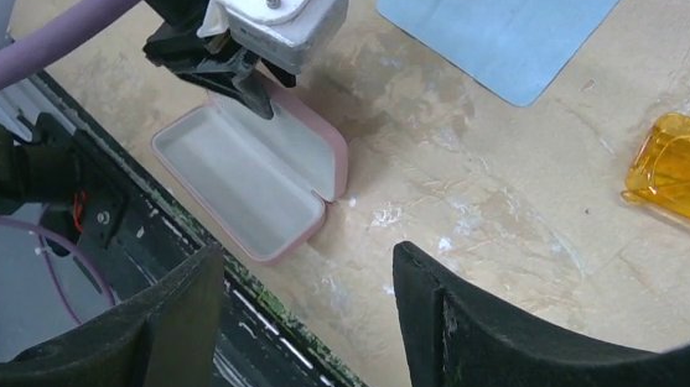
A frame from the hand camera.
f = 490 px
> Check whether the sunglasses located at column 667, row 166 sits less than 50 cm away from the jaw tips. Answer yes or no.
yes
